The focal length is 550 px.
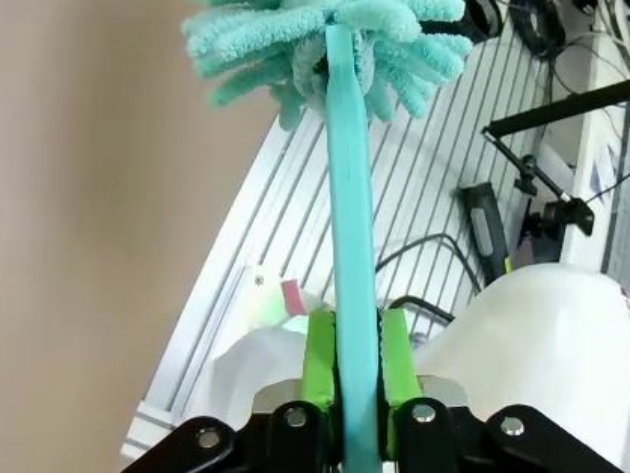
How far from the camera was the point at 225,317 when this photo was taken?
563mm

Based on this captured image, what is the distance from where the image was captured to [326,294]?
0.636 metres

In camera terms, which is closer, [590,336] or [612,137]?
[590,336]

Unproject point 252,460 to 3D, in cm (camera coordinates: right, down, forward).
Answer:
(-1.3, 4.5, 10.4)

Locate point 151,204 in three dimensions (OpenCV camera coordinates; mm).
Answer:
(-122, -23, 394)

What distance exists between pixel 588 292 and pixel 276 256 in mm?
373

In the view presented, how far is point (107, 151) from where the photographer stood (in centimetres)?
37.8

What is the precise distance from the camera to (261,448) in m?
0.107

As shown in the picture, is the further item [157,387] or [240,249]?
[240,249]

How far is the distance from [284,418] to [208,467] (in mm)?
19

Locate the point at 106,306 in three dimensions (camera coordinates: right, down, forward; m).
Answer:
(-0.149, 0.051, 0.370)

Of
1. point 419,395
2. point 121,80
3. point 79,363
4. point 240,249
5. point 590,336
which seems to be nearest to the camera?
point 419,395

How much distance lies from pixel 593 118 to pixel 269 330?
2.204ft

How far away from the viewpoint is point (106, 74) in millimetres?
379

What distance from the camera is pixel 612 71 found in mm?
916

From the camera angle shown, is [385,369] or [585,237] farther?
[585,237]

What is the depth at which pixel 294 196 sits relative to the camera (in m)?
0.628

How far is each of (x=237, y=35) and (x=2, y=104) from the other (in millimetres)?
280

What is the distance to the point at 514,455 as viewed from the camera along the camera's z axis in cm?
9.3

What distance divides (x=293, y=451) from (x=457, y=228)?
0.709 meters

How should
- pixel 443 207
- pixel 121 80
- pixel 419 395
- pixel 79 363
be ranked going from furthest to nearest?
1. pixel 443 207
2. pixel 121 80
3. pixel 79 363
4. pixel 419 395

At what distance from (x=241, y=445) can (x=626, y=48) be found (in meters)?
1.150

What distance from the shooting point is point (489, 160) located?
831mm
